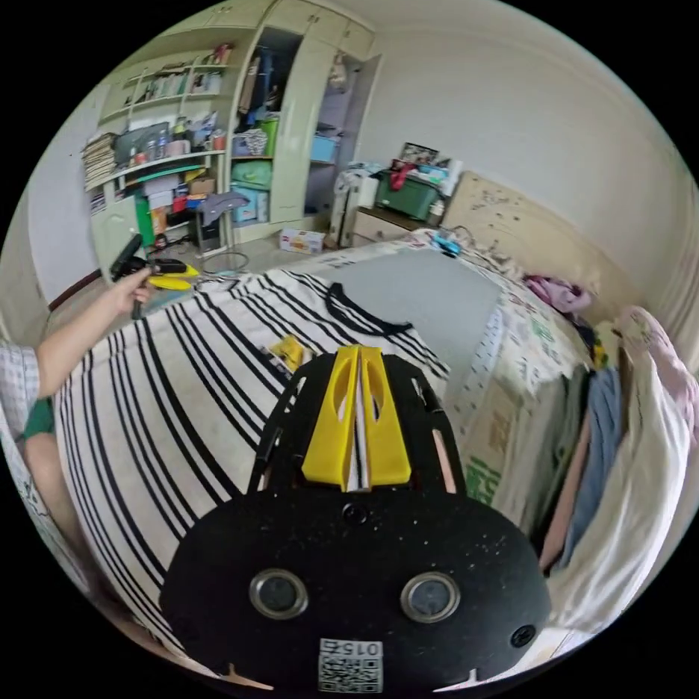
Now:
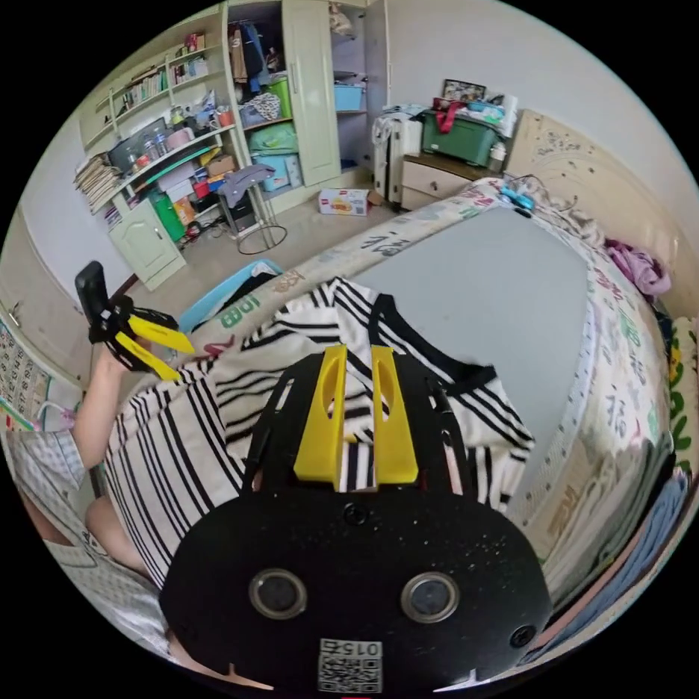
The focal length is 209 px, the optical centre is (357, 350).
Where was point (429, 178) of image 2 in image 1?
[377, 227]
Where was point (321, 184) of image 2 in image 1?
[284, 224]
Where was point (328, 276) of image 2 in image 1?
[294, 272]
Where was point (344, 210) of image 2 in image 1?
[301, 248]
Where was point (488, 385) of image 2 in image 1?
[408, 333]
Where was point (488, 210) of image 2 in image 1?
[419, 251]
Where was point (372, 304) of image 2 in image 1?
[328, 288]
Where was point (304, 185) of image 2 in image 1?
[269, 222]
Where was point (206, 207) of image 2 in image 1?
[177, 223]
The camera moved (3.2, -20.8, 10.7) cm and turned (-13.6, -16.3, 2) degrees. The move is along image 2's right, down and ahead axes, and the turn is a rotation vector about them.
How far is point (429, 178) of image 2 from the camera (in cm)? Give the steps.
In image 1: (377, 227)
Lens distortion: too large to triangulate
Depth ≈ 113.9 cm
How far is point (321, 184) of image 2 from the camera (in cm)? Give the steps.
In image 1: (284, 224)
Lens distortion: too large to triangulate
Depth ≈ 187.3 cm
